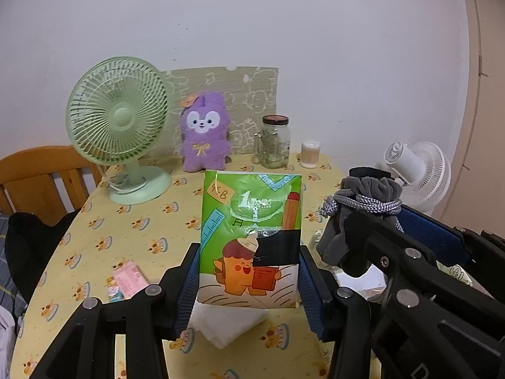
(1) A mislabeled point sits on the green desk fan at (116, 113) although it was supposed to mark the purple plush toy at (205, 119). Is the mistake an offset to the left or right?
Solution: left
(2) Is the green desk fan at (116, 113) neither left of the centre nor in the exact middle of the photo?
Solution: no
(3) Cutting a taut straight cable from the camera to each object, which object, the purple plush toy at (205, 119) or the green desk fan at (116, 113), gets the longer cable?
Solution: the purple plush toy
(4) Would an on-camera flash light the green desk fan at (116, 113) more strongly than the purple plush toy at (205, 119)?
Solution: yes
